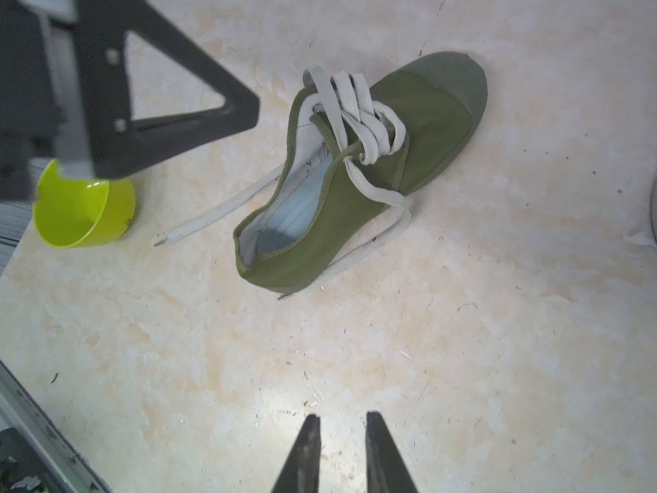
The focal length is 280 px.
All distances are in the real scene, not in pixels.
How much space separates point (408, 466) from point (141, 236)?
0.37 metres

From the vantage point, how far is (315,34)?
32.5cm

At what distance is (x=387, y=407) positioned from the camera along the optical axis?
237 millimetres

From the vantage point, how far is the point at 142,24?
0.334 ft

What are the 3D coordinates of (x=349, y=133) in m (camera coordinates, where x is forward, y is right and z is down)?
(0.206, 0.016, -0.077)

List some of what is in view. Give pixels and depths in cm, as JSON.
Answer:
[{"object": "mat", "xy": [510, 342], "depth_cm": 21.6}]

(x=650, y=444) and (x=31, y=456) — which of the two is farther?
(x=31, y=456)

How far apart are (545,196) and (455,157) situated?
81 millimetres

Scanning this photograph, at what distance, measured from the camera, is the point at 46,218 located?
0.35m

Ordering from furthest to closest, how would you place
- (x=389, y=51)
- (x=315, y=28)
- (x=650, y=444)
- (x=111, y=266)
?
(x=111, y=266), (x=315, y=28), (x=389, y=51), (x=650, y=444)

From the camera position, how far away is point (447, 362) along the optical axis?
0.747ft

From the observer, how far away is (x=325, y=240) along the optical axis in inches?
9.38

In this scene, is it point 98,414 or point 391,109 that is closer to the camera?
point 391,109

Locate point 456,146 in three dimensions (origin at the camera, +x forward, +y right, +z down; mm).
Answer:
(231, 109, -79)

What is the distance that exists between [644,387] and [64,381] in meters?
0.59

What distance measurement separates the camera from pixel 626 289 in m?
0.20

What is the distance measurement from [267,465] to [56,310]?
0.34m

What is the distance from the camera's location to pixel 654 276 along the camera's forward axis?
194 millimetres
